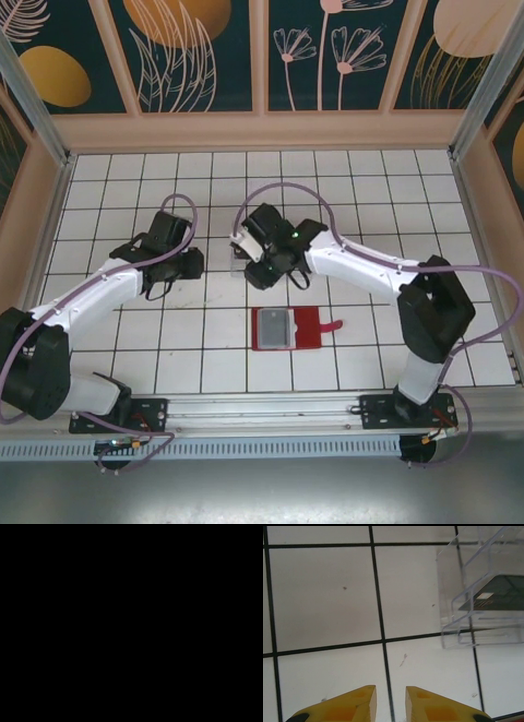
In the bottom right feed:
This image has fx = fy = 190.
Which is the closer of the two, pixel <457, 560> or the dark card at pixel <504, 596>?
dark card at pixel <504, 596>

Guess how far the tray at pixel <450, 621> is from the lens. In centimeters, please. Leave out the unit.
20.2

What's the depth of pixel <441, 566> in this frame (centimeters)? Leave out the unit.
20.6

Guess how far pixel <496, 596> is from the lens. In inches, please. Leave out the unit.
6.3

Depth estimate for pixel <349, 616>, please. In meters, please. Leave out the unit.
0.179

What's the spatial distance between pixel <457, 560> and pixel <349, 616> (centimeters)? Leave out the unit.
13.5

